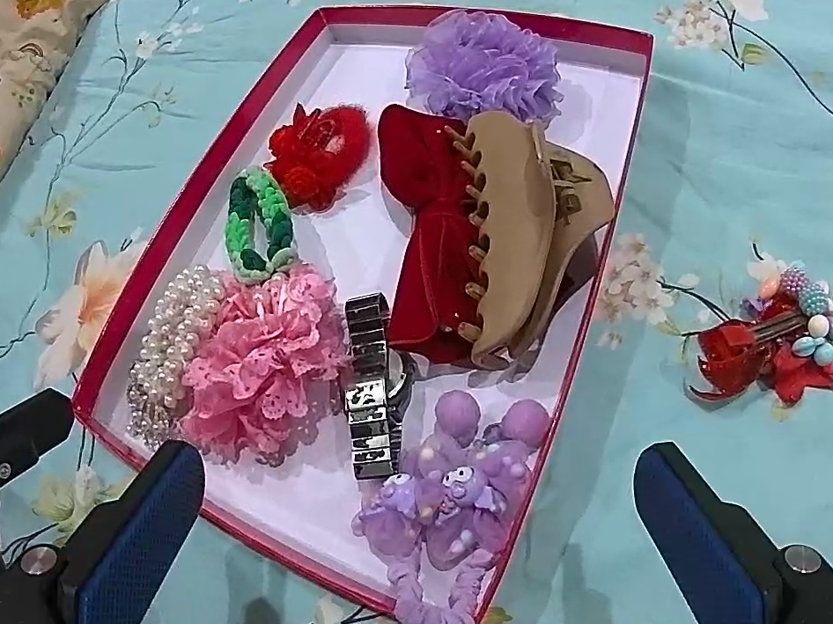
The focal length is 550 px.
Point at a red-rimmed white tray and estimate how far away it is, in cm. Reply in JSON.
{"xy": [294, 511], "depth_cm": 20.5}
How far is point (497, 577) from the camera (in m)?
0.152
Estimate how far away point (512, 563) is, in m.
0.175
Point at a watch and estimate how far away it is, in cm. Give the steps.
Location: (377, 400)
Opposite edges: (348, 385), (411, 387)
Apparent size = √((411 - 348)² + (387 - 385)²) = 63 px
Actual size ≈ 2.5 cm
Distance = focal length × actual size / apparent size = 550 × 2.5 / 63 = 21.8 cm
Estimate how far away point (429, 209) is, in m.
0.237
